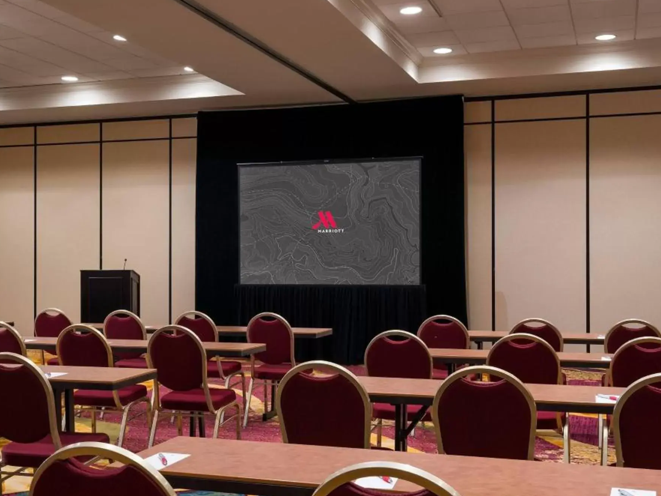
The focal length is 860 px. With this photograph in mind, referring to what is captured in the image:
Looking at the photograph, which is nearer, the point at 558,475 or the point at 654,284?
the point at 558,475

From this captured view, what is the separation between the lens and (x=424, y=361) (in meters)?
5.38

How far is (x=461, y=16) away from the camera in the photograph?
8532mm

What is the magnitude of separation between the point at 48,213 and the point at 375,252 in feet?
17.1

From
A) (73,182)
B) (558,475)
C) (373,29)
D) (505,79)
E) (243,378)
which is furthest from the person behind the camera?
(73,182)

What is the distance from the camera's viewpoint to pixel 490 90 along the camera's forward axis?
10677mm

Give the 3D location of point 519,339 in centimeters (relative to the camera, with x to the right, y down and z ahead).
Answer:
(113, 55, 522)

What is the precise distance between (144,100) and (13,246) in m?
3.52

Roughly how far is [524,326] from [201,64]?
15.4ft

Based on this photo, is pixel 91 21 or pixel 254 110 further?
pixel 254 110

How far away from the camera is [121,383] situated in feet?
14.1

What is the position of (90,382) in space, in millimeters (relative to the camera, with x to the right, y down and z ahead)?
(-1213, 680, 4253)

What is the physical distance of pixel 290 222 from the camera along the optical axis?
11.3m

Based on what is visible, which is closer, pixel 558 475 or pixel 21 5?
pixel 558 475

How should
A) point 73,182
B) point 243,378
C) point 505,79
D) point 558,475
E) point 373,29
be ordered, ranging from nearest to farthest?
point 558,475 < point 243,378 < point 373,29 < point 505,79 < point 73,182

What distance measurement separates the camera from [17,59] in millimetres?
10010

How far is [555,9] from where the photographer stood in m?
8.35

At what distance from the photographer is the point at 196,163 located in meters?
12.0

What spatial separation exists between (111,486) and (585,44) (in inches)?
351

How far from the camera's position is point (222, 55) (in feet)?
29.3

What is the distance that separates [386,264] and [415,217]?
2.27ft

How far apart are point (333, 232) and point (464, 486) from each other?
8.75 metres

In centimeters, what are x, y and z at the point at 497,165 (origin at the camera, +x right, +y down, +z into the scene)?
(210, -104, 1101)
